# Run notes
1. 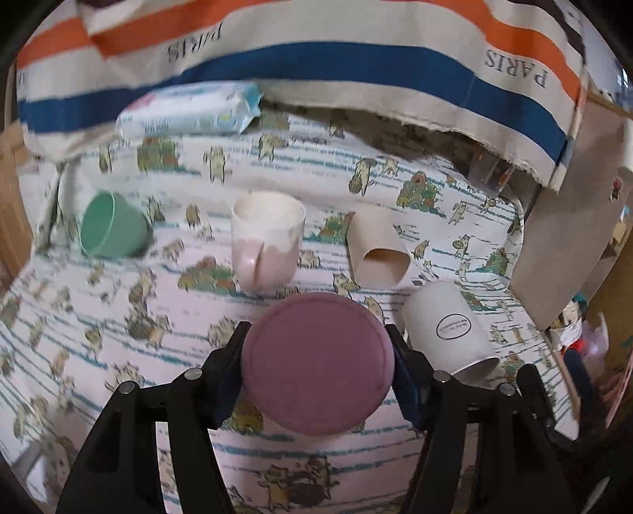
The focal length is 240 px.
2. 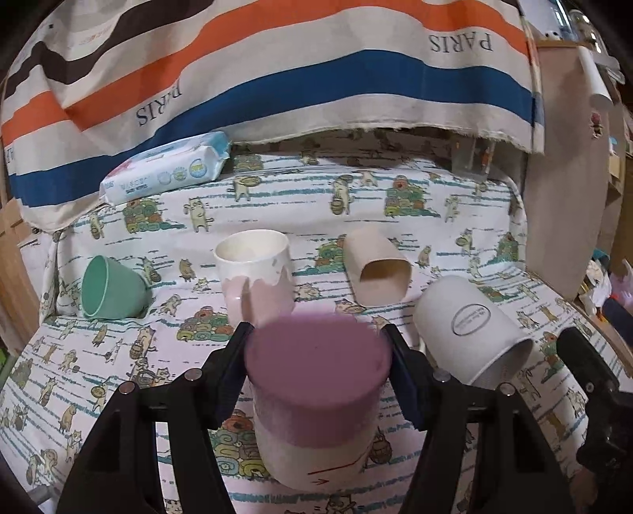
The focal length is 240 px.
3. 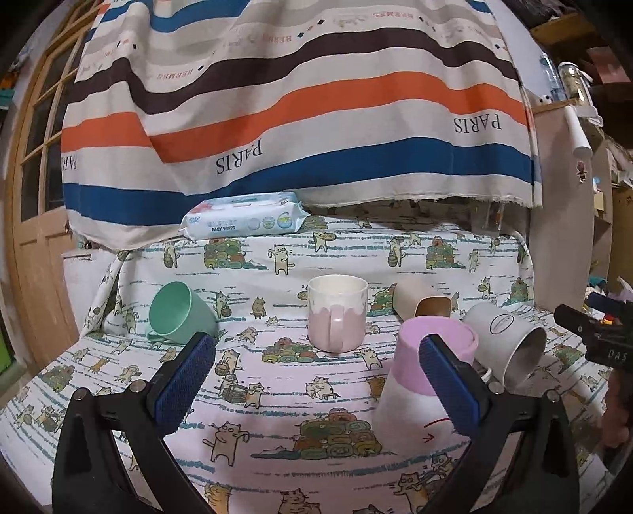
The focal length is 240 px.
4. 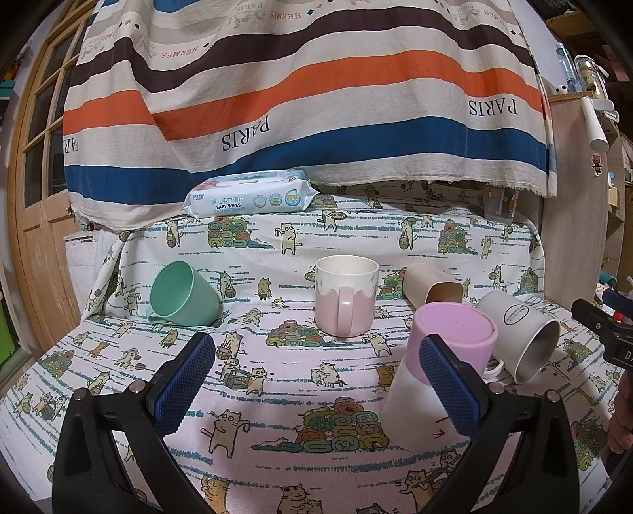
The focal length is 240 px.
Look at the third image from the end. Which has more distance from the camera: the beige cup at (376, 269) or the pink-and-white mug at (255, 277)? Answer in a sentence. That would be the beige cup.
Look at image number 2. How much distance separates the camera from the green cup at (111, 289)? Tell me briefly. 245 millimetres.
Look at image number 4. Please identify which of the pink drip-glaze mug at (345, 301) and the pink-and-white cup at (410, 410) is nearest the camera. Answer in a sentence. It's the pink-and-white cup.
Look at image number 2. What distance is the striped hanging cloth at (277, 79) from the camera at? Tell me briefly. 275 millimetres, roughly.
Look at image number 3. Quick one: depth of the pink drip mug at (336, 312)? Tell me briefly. 288 millimetres, roughly.
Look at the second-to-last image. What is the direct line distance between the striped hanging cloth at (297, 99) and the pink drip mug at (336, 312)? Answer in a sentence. My estimate is 392 millimetres.
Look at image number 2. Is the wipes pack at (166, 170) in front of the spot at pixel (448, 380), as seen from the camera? no
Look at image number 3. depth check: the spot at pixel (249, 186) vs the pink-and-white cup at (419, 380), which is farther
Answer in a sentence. I'd go with the spot at pixel (249, 186).
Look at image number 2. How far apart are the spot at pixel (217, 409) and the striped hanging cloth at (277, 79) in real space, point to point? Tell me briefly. Best guess: 379 millimetres.
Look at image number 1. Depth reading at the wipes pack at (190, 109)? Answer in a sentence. I'd say 237 millimetres.
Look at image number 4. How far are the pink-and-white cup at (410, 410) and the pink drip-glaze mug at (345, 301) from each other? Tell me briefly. Best guess: 151 millimetres.
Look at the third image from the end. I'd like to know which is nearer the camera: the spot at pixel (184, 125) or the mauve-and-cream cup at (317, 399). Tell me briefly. Should be the mauve-and-cream cup at (317, 399).
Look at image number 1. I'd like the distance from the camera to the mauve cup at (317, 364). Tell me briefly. 88 millimetres from the camera.
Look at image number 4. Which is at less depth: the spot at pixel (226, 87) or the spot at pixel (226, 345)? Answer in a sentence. The nearer one is the spot at pixel (226, 345).
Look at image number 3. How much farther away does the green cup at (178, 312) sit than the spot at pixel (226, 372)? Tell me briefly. 85 millimetres behind.
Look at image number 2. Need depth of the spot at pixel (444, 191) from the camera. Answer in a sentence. Its depth is about 346 millimetres.
